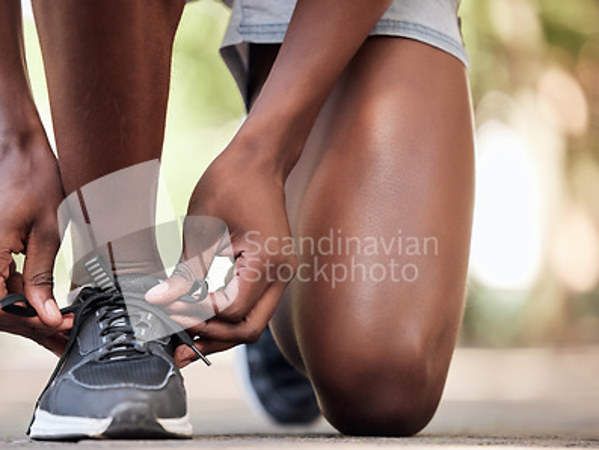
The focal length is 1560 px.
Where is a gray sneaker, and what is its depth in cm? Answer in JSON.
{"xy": [115, 370], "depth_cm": 107.1}
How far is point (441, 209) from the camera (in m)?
1.297
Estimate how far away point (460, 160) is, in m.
1.326
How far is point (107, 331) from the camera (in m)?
1.101
